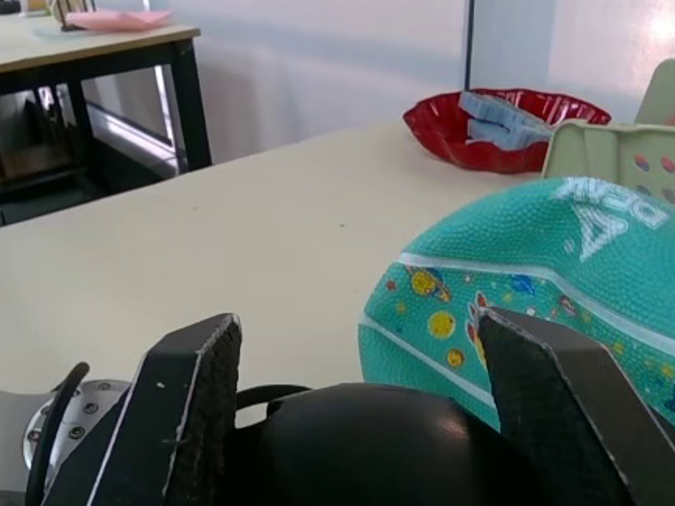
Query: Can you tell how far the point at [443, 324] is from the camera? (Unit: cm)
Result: 28 cm
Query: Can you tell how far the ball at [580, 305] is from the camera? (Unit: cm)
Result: 25 cm
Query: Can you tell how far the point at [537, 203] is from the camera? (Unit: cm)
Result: 26 cm
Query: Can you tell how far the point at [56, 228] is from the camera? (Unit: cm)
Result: 64 cm
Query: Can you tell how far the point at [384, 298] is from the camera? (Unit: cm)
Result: 29 cm
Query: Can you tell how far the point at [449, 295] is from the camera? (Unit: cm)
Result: 28 cm
